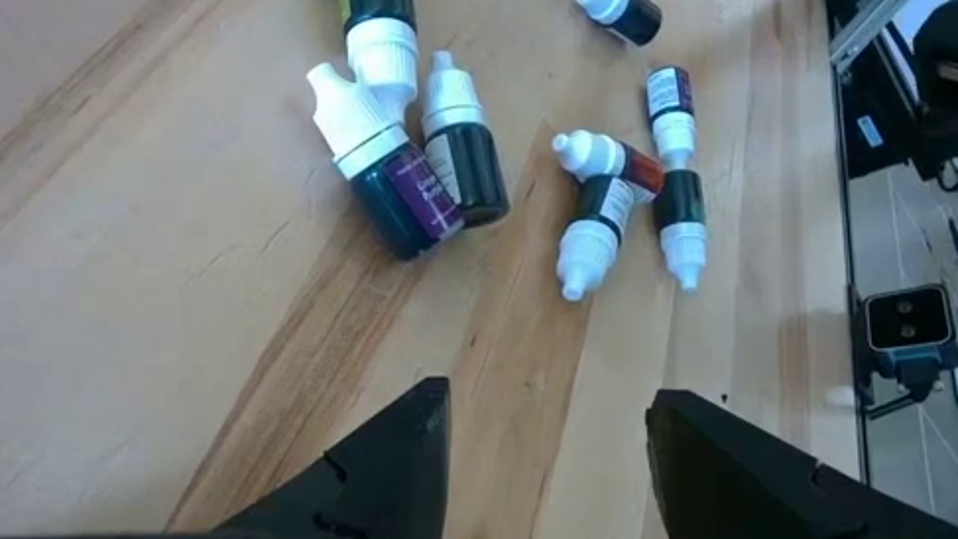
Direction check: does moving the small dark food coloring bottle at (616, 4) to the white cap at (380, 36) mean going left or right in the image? left
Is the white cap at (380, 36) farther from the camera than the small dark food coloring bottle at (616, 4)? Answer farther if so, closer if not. closer
